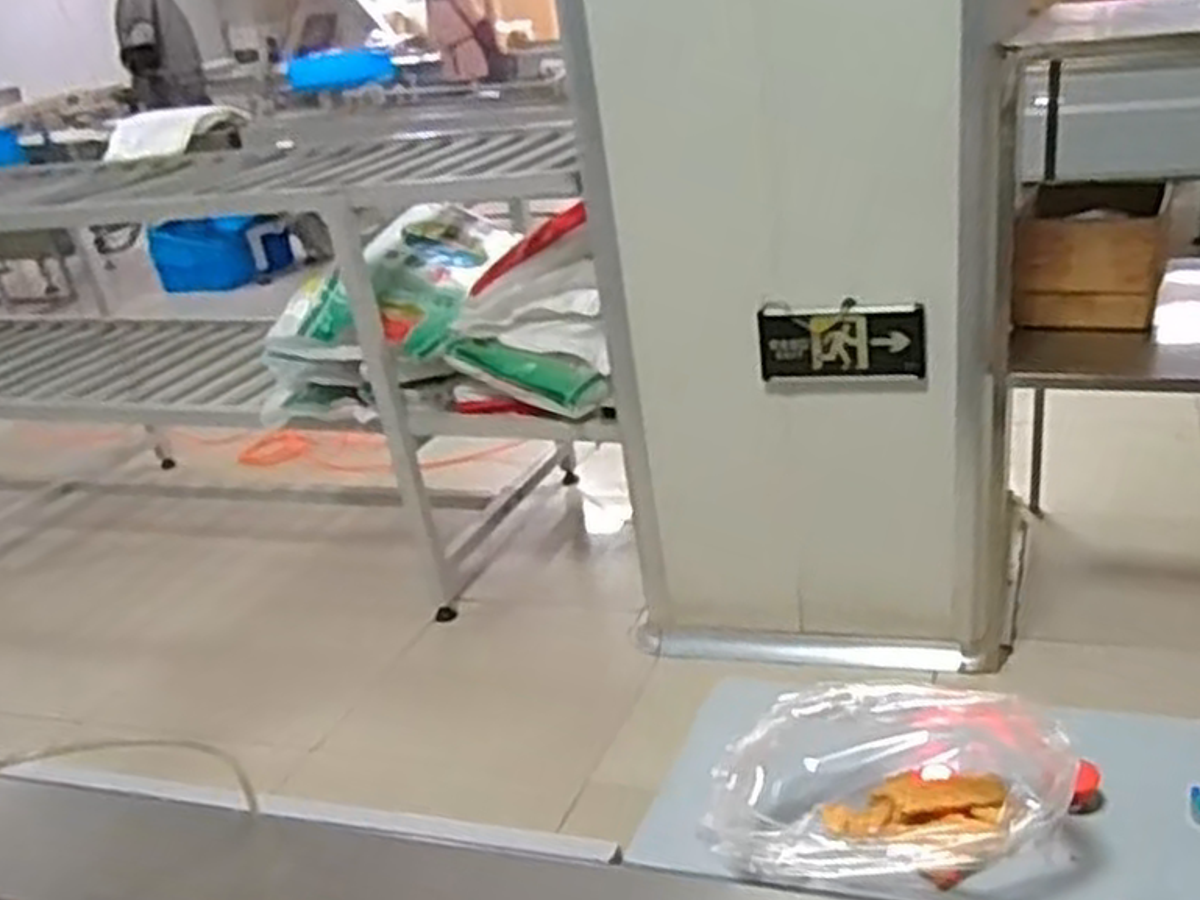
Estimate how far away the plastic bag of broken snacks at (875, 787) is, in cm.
80.3
